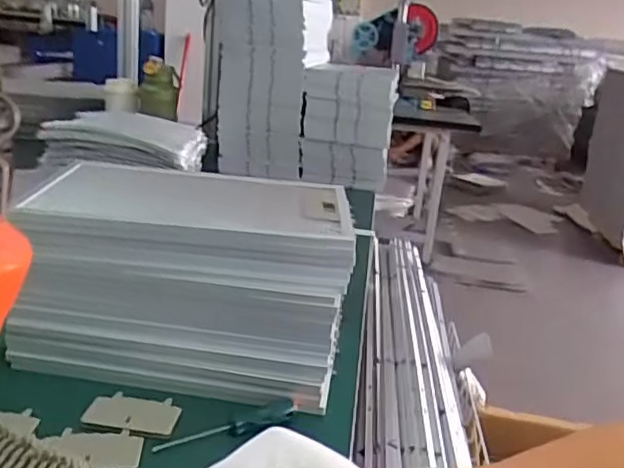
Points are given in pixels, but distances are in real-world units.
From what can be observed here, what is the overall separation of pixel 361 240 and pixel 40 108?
1.184 meters

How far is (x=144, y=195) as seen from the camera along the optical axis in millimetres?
820

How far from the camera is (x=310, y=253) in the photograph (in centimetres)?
59.4

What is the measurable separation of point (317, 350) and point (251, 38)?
882 millimetres

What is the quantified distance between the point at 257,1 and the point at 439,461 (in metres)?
0.944

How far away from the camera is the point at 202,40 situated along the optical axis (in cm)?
133.8

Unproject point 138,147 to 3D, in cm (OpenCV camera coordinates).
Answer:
(-38.9, -19.5, 137.9)

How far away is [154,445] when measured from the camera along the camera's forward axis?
0.558m

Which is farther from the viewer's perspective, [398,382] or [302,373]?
[398,382]

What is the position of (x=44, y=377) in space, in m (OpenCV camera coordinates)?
(-0.285, 0.153, 0.655)

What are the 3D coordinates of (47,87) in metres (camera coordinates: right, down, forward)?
(-1.064, -0.589, 2.473)

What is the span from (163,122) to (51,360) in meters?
0.945

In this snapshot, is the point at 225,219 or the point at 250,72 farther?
the point at 250,72

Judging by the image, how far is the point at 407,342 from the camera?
971 millimetres

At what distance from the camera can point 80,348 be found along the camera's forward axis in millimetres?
640

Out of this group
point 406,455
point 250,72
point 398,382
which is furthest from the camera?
point 250,72

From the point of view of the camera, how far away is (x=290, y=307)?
1.966ft

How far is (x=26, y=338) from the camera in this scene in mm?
642

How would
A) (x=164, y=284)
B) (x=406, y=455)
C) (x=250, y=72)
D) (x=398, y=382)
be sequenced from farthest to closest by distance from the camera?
(x=250, y=72) → (x=398, y=382) → (x=406, y=455) → (x=164, y=284)

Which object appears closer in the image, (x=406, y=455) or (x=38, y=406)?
(x=38, y=406)

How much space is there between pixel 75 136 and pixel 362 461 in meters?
0.988

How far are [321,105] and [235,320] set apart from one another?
0.902 metres

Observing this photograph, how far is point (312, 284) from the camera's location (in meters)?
0.601
